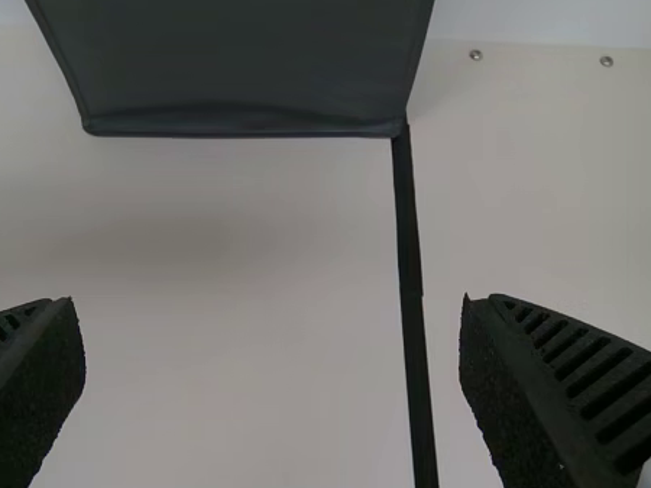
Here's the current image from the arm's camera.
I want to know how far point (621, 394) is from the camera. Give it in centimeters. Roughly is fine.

8 cm from the camera.

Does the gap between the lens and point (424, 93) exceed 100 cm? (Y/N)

N.

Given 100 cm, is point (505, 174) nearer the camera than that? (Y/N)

Y.

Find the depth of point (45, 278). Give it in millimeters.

It's roughly 455 mm from the lens.

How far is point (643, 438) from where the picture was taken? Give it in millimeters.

Looks like 73 mm.

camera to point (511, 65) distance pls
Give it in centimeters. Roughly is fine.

About 60 cm from the camera.

